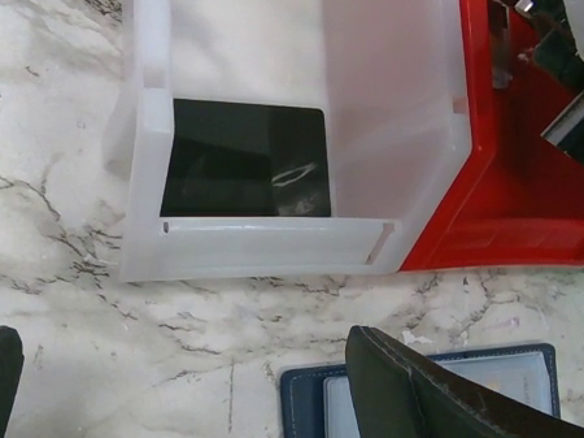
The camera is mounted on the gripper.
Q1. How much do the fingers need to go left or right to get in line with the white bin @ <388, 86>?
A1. For the white bin @ <388, 86>: 8.0 centimeters to the right.

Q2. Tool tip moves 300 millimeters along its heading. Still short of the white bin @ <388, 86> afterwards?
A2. Nope.

